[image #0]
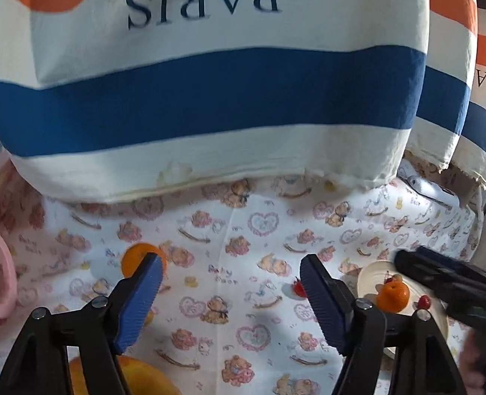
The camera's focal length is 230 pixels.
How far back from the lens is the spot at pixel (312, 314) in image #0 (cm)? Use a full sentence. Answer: From the lens, the spot at pixel (312, 314) in image #0 is about 24.1 cm away.
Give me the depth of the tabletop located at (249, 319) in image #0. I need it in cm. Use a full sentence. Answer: The tabletop located at (249, 319) in image #0 appears at a camera distance of 22.0 cm.
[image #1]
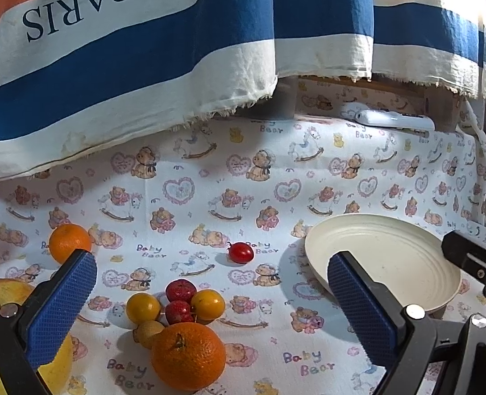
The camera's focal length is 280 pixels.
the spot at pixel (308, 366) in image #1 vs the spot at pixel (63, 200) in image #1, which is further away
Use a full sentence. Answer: Of the spot at pixel (308, 366) in image #1 and the spot at pixel (63, 200) in image #1, the camera is farther from the spot at pixel (63, 200) in image #1.
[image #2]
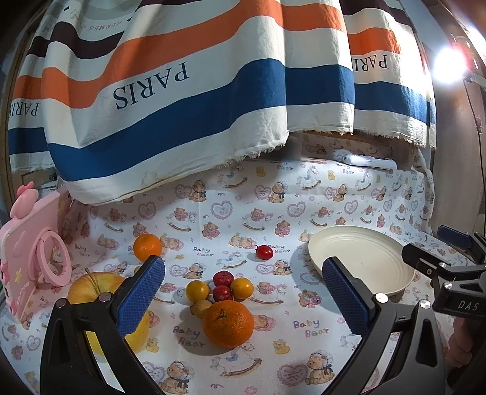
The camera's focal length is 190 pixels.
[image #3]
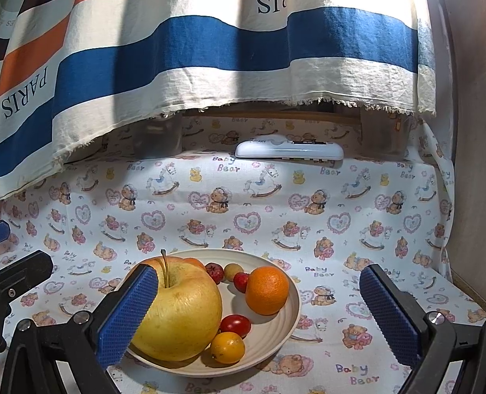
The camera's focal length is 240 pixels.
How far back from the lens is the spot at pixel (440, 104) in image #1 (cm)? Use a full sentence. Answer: The estimated depth of the spot at pixel (440, 104) in image #1 from the camera is 38.7 cm.
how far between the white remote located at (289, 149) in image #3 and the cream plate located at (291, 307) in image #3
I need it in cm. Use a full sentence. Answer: The segment joining the white remote located at (289, 149) in image #3 and the cream plate located at (291, 307) in image #3 has a length of 18.6 cm.
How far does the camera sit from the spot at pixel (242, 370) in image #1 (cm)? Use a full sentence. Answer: The spot at pixel (242, 370) in image #1 appears at a camera distance of 17.3 cm.
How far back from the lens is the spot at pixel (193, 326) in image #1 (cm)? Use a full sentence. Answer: From the lens, the spot at pixel (193, 326) in image #1 is about 17.0 cm away.
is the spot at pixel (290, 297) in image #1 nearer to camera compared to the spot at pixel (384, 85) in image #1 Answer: Yep
